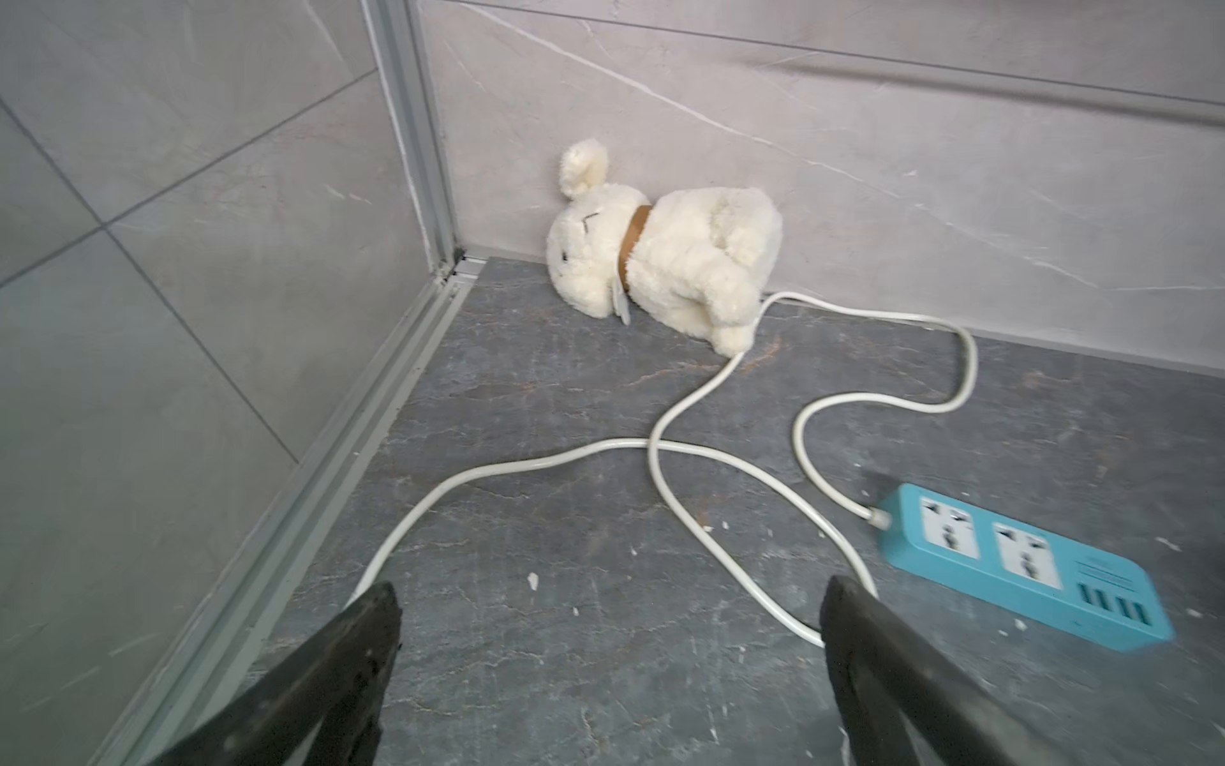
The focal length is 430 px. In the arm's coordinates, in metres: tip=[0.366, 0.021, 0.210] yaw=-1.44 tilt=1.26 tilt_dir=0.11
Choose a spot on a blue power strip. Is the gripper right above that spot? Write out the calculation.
Blue power strip: at (1065, 583)
Spot straight below the gripper: (591, 740)
Error right in the image: about 0.314 m
Error up in the image: about 0.074 m
Image right, in the arm's axes = (cos(yaw), sin(yaw)) = (cos(-1.44), sin(-1.44)) = (0.130, -0.991)
Image up, in the arm's axes = (-sin(yaw), cos(yaw)) = (0.991, 0.130)
Move = error right * image right + error up * image up = 0.314 * (0.130, -0.991) + 0.074 * (0.991, 0.130) = (0.114, -0.302) m
Goal = tip + move = (0.366, 0.021) + (0.114, -0.302) = (0.480, -0.281) m
Length of the move = sqrt(0.114^2 + (-0.302)^2) = 0.323 m
Lined up (within 0.02 m)? 0.323 >= 0.02, so no
